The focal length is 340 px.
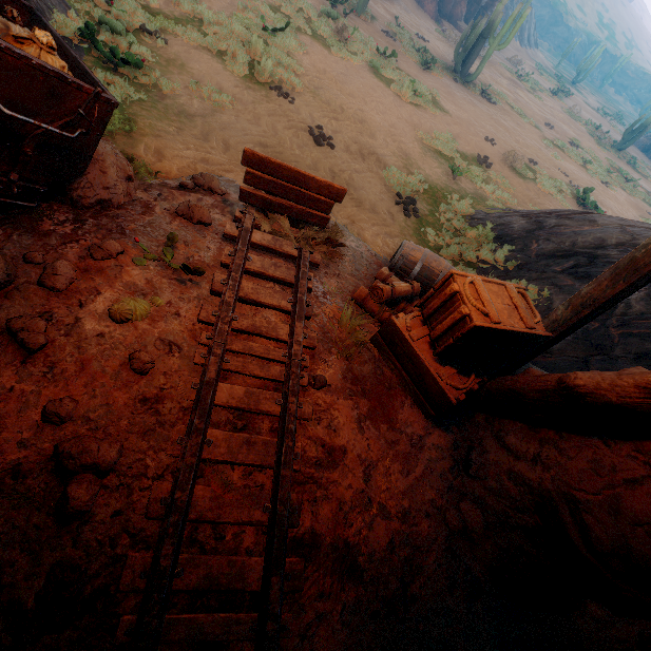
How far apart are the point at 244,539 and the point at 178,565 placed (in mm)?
436

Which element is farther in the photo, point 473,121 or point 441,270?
point 473,121

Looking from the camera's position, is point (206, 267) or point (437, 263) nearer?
point (206, 267)

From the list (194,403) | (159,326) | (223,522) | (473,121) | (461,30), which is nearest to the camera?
(223,522)

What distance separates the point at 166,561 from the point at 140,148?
4.69 meters

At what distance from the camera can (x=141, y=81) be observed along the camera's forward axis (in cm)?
572

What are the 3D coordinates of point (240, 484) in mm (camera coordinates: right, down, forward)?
(-658, 1231, 2589)

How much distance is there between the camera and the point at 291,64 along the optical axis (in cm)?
852

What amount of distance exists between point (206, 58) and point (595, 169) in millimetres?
18274

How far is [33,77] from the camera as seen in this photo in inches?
97.9

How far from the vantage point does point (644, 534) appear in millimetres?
2285

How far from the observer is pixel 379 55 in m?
12.5

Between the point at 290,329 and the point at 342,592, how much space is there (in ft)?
7.28

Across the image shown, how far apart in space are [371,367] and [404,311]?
0.97 metres

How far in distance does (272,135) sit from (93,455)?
6181 millimetres

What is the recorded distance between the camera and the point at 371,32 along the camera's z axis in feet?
45.7

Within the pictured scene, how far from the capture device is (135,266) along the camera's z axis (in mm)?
3209

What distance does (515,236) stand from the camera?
6465 millimetres

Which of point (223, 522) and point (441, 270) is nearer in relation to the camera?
point (223, 522)

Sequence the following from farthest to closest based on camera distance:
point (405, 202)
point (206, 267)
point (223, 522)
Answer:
point (405, 202) → point (206, 267) → point (223, 522)

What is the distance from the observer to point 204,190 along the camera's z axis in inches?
175

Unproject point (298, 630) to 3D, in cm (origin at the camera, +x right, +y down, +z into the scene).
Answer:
(-18, 203, 222)

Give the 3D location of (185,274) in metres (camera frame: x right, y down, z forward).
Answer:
(-1.43, -0.51, 3.46)
